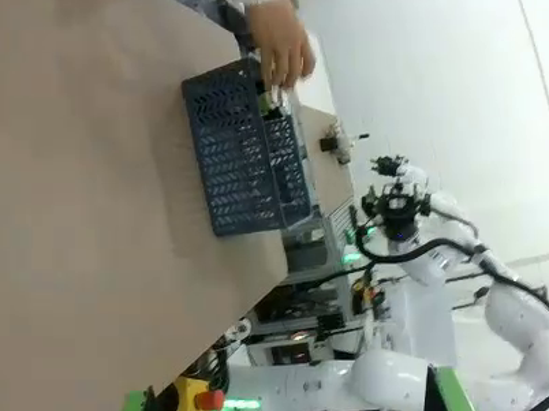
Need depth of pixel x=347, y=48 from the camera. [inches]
184.1

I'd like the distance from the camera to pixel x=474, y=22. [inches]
165.1

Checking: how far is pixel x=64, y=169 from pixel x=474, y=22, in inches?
180.3

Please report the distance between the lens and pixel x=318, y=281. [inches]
121.0

